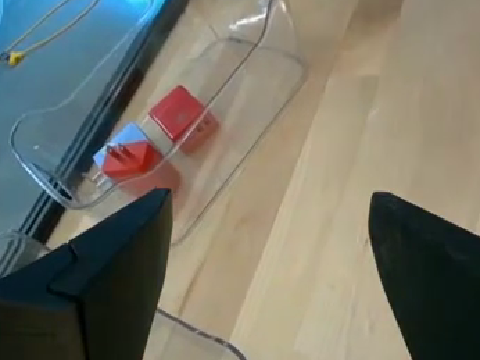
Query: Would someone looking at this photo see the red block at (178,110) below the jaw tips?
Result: No.
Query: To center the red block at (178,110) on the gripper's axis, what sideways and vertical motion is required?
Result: Move 0.060 m to the left and 0.078 m down.
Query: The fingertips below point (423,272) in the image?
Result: No.
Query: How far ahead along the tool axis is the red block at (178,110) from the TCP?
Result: 0.330 m along the approach axis.
